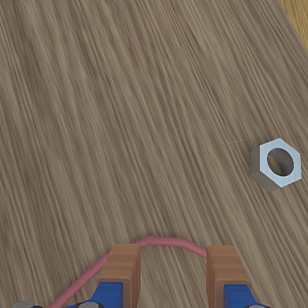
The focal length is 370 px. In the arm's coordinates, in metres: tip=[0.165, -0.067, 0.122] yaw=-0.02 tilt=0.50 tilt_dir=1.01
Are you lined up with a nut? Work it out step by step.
Nut: at (283, 158)
Where the gripper would land: (144, 272)
Error right in the image ≈ 0.081 m
Error up in the image ≈ 0.064 m
Image right, in the arm's axes = (cos(yaw), sin(yaw)) = (cos(-0.02), sin(-0.02)) = (1.000, -0.020)
Image up, in the arm's axes = (-sin(yaw), cos(yaw)) = (0.020, 1.000)
Move = error right × image right + error up × image up = 0.081 × (1.000, -0.020) + 0.064 × (0.020, 1.000) = (0.082, 0.062) m
Target = tip + move = (0.165, -0.067) + (0.082, 0.062) = (0.247, -0.005) m
Distance to move = √(0.082² + 0.062²) = 0.103 m
Lined up (within 0.02 m)? 0.103 ≥ 0.02, so no
